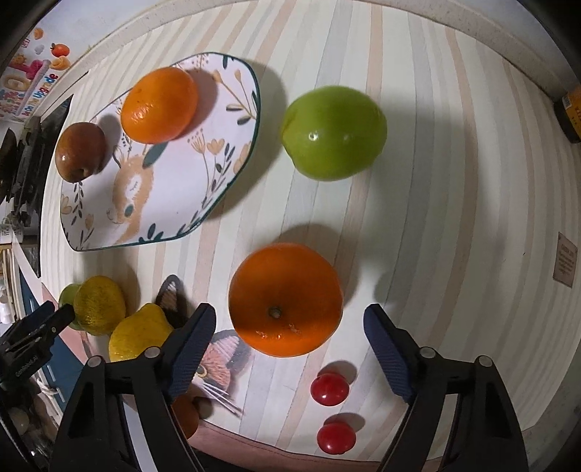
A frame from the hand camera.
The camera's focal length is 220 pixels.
Question: quick q: the striped tablecloth at (435, 218) under 0.06 metres from the cam? Reply YES or NO.
Answer: NO

Question: depth of the rabbit-patterned plate at (174, 189)
Answer: 0.151 metres

Question: Is the large orange at (285, 299) nearer than 0.2 metres to the camera or not? Reply YES or NO.
Answer: YES

